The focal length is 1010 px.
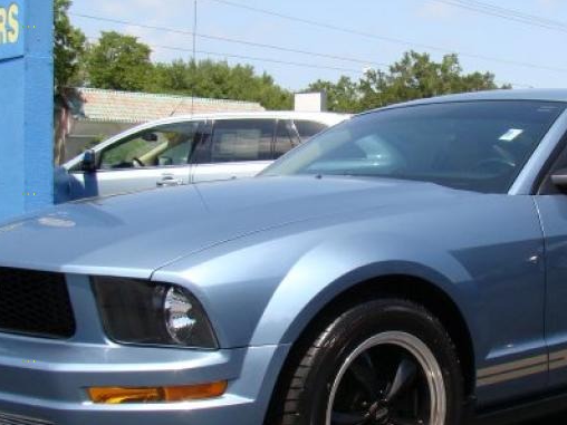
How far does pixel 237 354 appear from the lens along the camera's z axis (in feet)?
9.88

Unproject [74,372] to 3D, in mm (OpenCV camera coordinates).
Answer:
(-616, 473, 3045)

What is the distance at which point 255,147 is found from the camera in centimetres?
1147

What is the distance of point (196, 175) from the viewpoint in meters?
11.3

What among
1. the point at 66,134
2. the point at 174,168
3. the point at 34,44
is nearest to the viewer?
the point at 34,44

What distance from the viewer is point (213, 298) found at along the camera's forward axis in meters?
3.00

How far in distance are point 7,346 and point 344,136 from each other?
2.15m

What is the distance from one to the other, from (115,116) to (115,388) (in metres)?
38.2

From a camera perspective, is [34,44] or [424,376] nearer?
[424,376]

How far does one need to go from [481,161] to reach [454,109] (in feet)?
1.81

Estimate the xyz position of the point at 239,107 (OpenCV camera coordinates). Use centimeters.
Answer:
(-170, -410, 3994)

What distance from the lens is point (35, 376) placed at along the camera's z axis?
3.12 m

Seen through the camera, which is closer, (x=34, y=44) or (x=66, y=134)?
(x=34, y=44)

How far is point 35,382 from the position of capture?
10.2 feet

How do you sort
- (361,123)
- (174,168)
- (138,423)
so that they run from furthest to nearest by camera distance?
(174,168) → (361,123) → (138,423)

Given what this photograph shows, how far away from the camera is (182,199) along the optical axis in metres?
3.83

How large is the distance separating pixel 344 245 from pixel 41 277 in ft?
3.16

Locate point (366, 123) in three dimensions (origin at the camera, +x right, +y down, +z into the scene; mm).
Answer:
(410, -440, 4972)

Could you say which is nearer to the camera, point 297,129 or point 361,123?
point 361,123

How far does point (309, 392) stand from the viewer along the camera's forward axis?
3.08m

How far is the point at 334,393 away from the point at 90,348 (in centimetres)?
76

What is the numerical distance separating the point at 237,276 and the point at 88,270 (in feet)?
1.50

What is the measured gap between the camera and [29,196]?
9000mm
